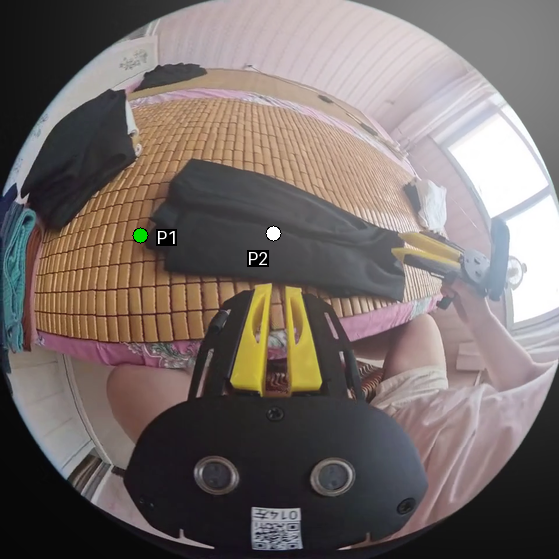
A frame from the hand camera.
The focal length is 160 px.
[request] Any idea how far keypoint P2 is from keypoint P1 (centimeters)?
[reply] 20.4
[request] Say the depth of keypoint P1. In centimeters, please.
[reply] 17.9
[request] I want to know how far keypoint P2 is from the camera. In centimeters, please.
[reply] 24.5
